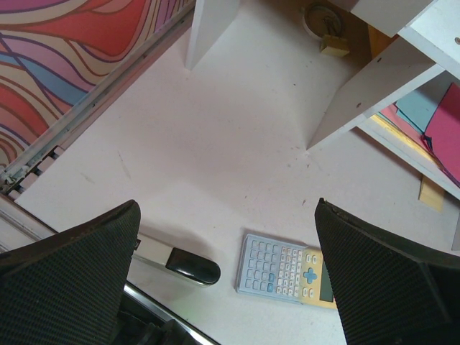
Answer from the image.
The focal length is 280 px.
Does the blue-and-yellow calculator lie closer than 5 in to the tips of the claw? no
